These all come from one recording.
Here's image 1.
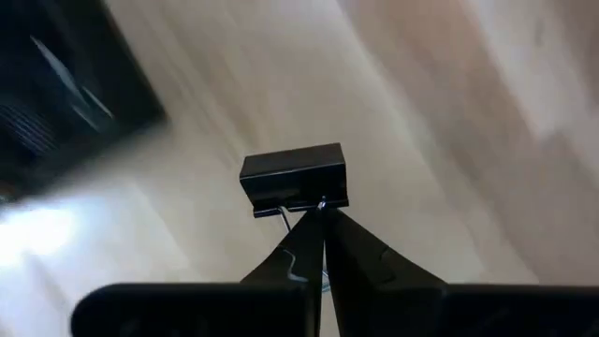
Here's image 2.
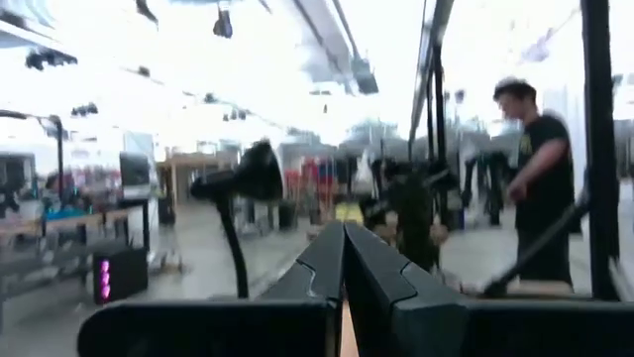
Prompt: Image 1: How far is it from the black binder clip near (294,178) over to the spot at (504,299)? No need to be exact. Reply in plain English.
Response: Estimated: 7 cm.

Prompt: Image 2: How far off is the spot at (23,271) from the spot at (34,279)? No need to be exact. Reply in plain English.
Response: Just about 34 cm.

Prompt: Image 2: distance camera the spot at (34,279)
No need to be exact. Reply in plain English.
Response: I'd estimate 321 cm.

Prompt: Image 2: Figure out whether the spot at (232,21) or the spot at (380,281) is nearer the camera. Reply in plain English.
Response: The spot at (380,281) is closest.

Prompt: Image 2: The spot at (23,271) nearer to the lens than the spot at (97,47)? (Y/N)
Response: Y.

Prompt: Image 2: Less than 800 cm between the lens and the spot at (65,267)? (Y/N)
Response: Y.

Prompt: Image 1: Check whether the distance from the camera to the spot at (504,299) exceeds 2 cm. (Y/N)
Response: Y.

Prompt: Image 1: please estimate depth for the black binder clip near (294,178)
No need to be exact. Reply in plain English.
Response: It's about 10 cm away.

